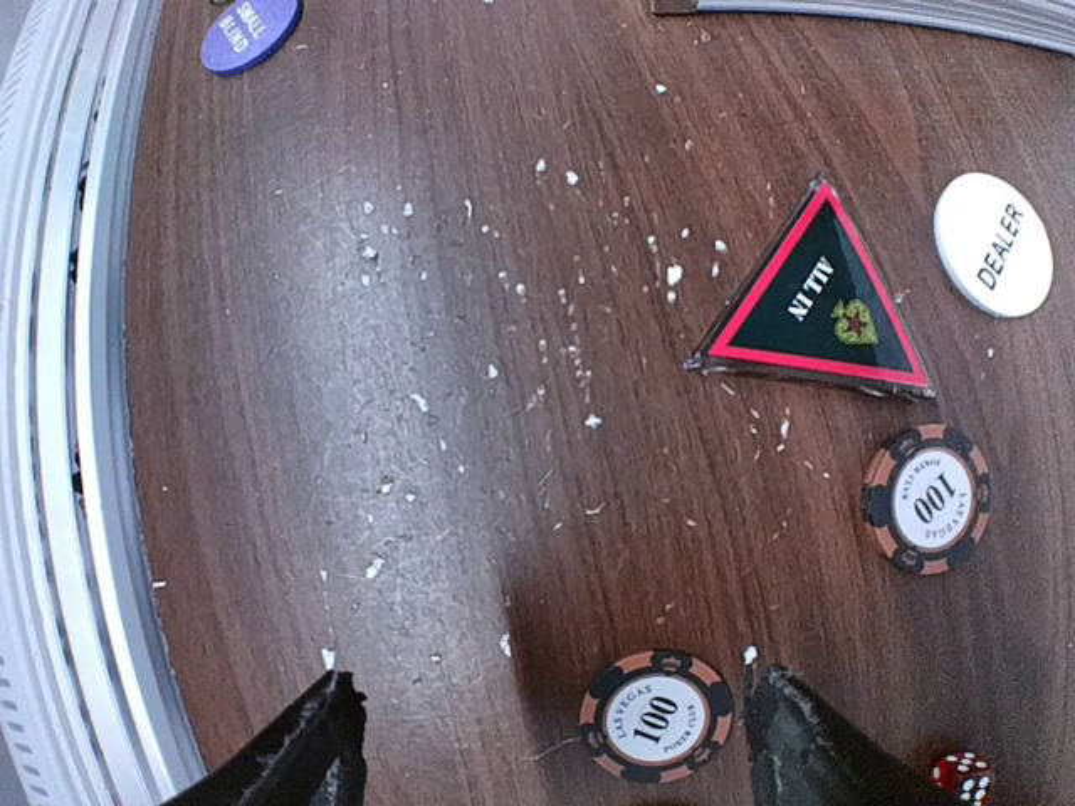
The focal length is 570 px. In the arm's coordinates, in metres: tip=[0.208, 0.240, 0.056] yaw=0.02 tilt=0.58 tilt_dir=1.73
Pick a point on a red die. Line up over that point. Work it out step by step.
Red die: at (961, 773)
Going straight down, the gripper lands at: (571, 639)
Offset right in the picture: about 0.117 m
Offset up in the picture: about -0.055 m
Picture right, in the arm's axes = (cos(yaw), sin(yaw)) = (cos(0.02), sin(0.02)) = (1.000, 0.020)
Picture up, in the arm's axes = (-sin(yaw), cos(yaw)) = (-0.020, 1.000)
Move = offset right * picture right + offset up * picture up = 0.117 * (1.000, 0.020) + (-0.055) * (-0.020, 1.000) = (0.118, -0.053) m
New position = tip + move = (0.208, 0.240) + (0.118, -0.053) = (0.326, 0.187) m
Length of the move = sqrt(0.118^2 + (-0.053)^2) = 0.129 m
Lined up already (within 0.02 m)? 0.129 >= 0.02, so no
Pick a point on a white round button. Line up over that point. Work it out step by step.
White round button: at (995, 247)
Going straight down, the gripper lands at: (571, 639)
Offset right in the picture: about 0.134 m
Offset up in the picture: about 0.102 m
Picture right, in the arm's axes = (cos(yaw), sin(yaw)) = (cos(0.02), sin(0.02)) = (1.000, 0.020)
Picture up, in the arm's axes = (-sin(yaw), cos(yaw)) = (-0.020, 1.000)
Move = offset right * picture right + offset up * picture up = 0.134 * (1.000, 0.020) + 0.102 * (-0.020, 1.000) = (0.132, 0.105) m
New position = tip + move = (0.208, 0.240) + (0.132, 0.105) = (0.340, 0.345) m
Length of the move = sqrt(0.132^2 + 0.105^2) = 0.169 m
Lined up already (within 0.02 m)? 0.169 >= 0.02, so no
